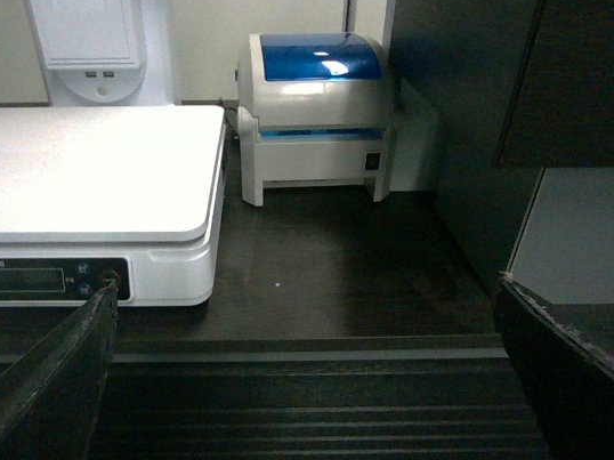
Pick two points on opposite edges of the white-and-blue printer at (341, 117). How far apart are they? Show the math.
True span ≈ 17.8 cm
Edge pixels: (236, 120), (403, 116)
Apparent span = sqrt((403 - 236)^2 + (120 - 116)^2) = 167 px
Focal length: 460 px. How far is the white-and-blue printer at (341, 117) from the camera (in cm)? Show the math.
Distance from the camera = focal length * true span / apparent span = 460 * 17.8 / 167 = 49.0 cm
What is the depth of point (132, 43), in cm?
58.3
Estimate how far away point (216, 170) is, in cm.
45.0
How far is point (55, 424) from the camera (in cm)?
7.3
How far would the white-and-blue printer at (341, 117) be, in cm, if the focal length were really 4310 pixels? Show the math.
Distance from the camera = focal length * true span / apparent span = 4310 * 17.8 / 167 = 459.4 cm
